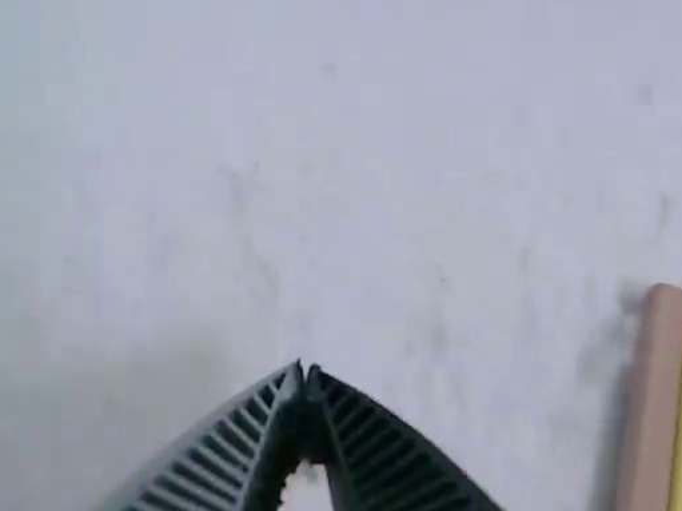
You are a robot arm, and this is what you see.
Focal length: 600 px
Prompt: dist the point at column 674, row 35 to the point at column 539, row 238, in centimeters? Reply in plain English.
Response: The straight-line distance between the point at column 674, row 35 and the point at column 539, row 238 is 10.6 cm.

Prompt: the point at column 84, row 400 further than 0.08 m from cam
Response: Yes.

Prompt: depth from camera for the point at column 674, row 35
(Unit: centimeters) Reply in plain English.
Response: In camera coordinates, the point at column 674, row 35 has a depth of 22.5 cm.

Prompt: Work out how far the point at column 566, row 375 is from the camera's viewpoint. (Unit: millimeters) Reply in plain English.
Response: Measured from the camera, the point at column 566, row 375 is 165 mm away.

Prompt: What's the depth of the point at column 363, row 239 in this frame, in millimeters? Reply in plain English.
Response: From where the picture was taken, the point at column 363, row 239 is about 180 mm away.

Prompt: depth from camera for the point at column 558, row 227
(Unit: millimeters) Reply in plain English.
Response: The point at column 558, row 227 appears at a camera distance of 186 mm.

